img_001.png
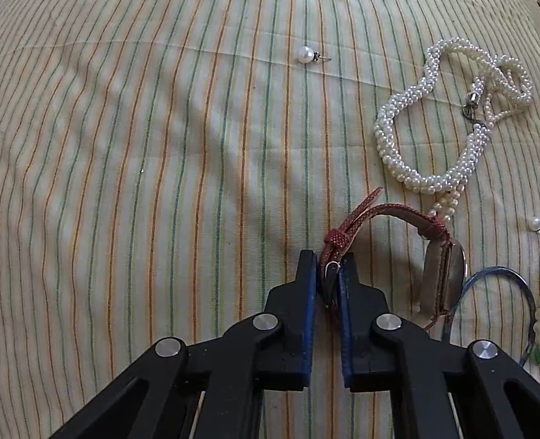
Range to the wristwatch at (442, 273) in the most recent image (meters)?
0.104 meters.
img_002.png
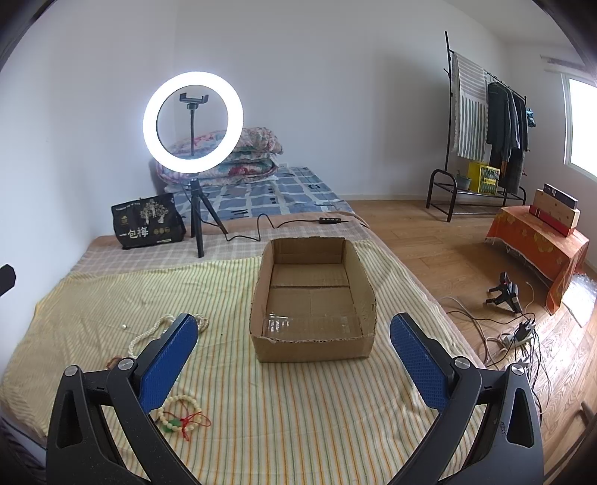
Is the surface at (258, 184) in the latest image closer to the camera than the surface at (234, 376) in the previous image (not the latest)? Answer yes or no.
No.
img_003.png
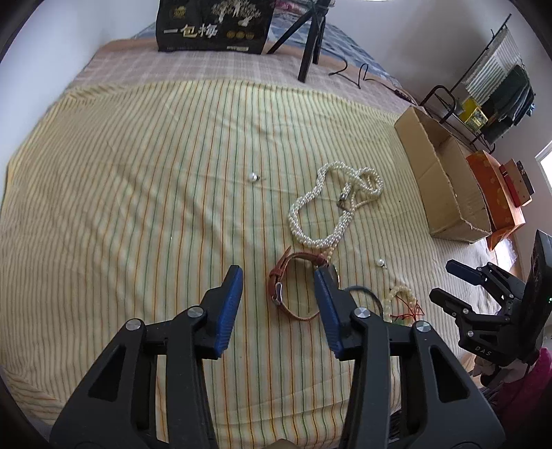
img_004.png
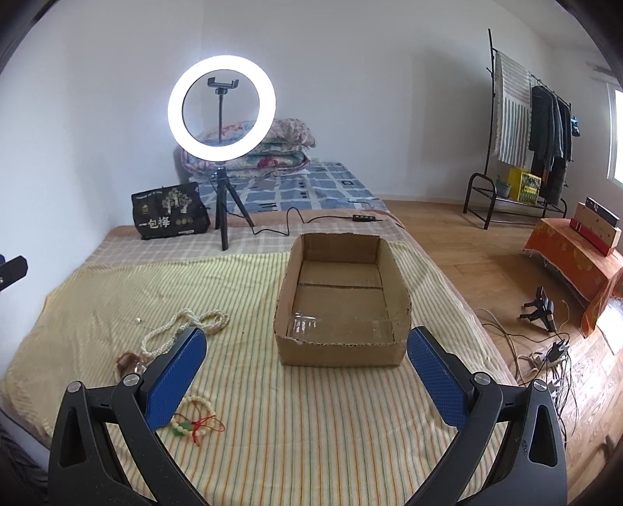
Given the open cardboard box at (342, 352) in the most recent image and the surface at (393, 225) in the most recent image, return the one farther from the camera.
The surface at (393, 225) in the most recent image.
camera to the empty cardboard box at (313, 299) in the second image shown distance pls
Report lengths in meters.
0.401 meters.
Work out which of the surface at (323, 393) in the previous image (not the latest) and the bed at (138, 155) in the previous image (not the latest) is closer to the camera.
The surface at (323, 393) in the previous image (not the latest).
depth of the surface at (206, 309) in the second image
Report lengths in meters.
0.385 meters.
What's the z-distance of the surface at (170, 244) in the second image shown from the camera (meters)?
0.605 meters.
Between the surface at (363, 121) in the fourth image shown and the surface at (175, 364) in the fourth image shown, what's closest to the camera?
The surface at (175, 364) in the fourth image shown.
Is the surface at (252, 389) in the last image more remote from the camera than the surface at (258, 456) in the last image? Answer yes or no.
Yes.
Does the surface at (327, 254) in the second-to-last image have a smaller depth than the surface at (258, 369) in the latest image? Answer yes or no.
Yes.
